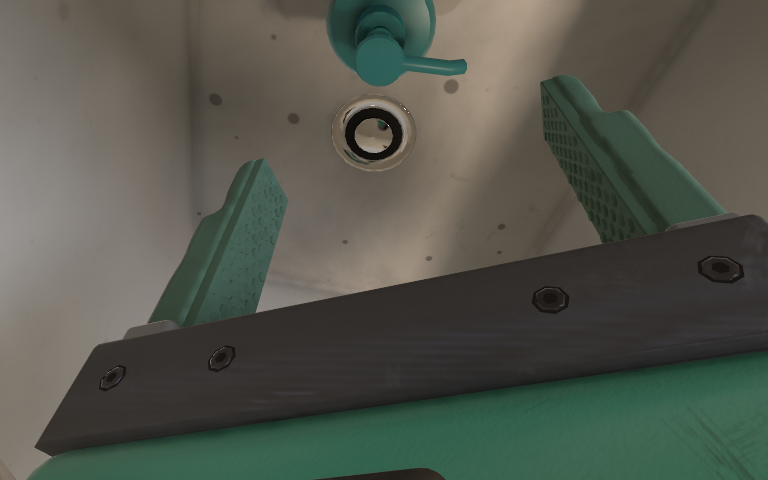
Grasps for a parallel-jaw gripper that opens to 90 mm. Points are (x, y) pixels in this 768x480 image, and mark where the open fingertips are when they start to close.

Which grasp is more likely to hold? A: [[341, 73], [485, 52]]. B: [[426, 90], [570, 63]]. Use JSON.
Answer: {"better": "A", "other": "slips"}

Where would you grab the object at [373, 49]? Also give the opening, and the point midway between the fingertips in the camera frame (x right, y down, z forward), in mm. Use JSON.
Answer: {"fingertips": [[402, 0], [408, 74]], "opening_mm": 39, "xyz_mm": [12, -111, 240]}

